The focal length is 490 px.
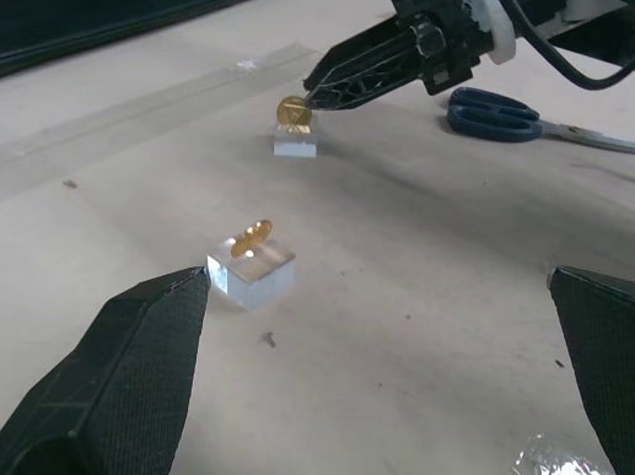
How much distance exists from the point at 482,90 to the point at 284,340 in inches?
11.74

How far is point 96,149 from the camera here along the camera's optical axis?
1.028ft

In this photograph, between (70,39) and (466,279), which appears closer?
(466,279)

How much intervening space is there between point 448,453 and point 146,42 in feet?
1.456

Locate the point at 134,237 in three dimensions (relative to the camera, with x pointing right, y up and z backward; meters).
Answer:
(-0.094, 0.000, -0.251)

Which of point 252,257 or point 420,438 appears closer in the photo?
point 420,438

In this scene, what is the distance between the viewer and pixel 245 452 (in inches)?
6.59

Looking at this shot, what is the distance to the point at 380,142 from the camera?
350 mm

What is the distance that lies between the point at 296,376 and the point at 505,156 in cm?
24.5

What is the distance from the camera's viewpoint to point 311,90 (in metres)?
0.311

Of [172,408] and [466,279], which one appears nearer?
[172,408]

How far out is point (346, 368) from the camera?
19.9cm

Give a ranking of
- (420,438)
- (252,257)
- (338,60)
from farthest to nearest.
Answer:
(338,60)
(252,257)
(420,438)

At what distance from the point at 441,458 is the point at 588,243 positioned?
0.178 metres

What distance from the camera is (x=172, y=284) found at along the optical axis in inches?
3.43

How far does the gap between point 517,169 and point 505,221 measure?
0.229 ft

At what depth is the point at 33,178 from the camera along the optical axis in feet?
0.930

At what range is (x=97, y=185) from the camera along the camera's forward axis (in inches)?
11.16

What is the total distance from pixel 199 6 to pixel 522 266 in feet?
1.416

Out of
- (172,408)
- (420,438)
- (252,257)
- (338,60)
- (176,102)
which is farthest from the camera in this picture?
(176,102)

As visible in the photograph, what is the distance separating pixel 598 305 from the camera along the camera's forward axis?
0.080m

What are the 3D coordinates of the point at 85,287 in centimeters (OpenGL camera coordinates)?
(-10.5, -2.3, -22.2)

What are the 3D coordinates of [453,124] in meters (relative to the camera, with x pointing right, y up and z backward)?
(0.106, 0.088, -0.375)
